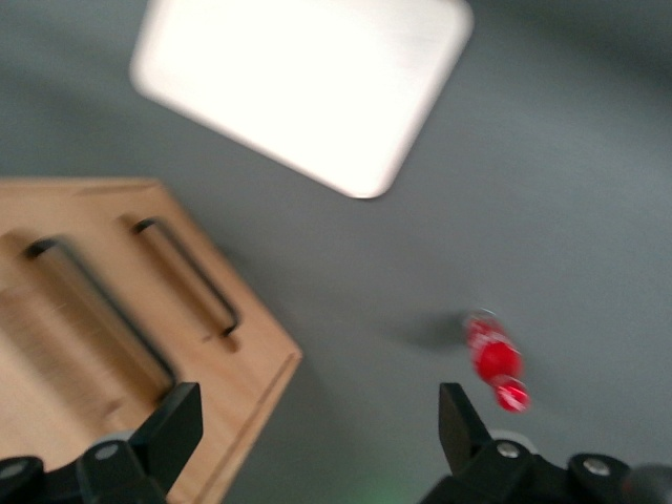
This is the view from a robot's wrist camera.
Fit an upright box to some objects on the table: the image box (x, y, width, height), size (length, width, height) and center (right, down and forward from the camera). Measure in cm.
1. red bottle: [464, 310, 66, 103], [4.6, 3.8, 18.1], [18.8, 11.8, 48.0] cm

